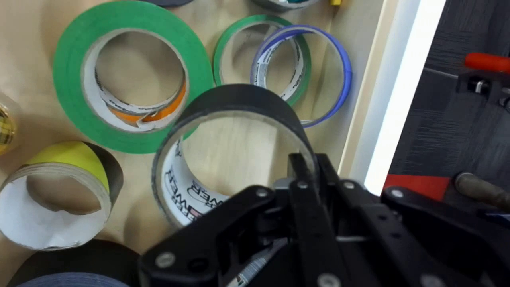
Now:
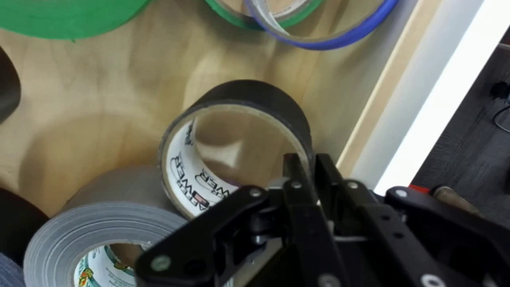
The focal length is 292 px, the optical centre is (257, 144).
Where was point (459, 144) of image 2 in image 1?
[469, 131]
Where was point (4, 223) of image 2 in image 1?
[124, 265]
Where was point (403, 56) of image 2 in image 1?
[355, 128]
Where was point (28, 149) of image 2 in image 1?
[128, 213]
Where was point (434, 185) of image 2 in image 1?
[454, 173]
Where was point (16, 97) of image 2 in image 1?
[121, 180]
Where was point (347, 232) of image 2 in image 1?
on the gripper
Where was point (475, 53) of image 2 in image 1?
[393, 125]
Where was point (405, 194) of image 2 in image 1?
on the gripper
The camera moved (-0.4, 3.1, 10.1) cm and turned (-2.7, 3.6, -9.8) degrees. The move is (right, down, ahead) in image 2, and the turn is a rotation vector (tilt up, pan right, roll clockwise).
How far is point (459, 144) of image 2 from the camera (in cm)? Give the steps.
Same point in image 1: (469, 131)
Lens distortion: small
With the camera's turn undone = (469, 131) rotated by (2.7, -3.6, 9.8) degrees = (443, 151)
Parallax in x = 443 - 459 = -16 px
Pixels from centre = 443 - 257 = 186 px
Depth = (focal length · move right - pixels from centre · move ahead) / parallax = (292 · (-0.4) - 186 · 10.1) / (-16) = (-116.8 - 1878.6) / (-16) = -1995.4 / (-16) = 124.7 cm
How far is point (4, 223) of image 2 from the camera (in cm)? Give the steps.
Same point in image 1: (124, 265)
Lens distortion: small
With the camera's turn undone = (124, 265) rotated by (2.7, -3.6, 9.8) degrees = (86, 227)
Parallax in x = 86 - 4 = 82 px
Pixels from centre = 86 - 257 = -171 px
Depth = (focal length · move right - pixels from centre · move ahead) / parallax = (292 · (-0.4) - (-171) · 10.1) / 82 = (-116.8 - (-1727.1)) / 82 = 1610.3 / 82 = 19.6 cm
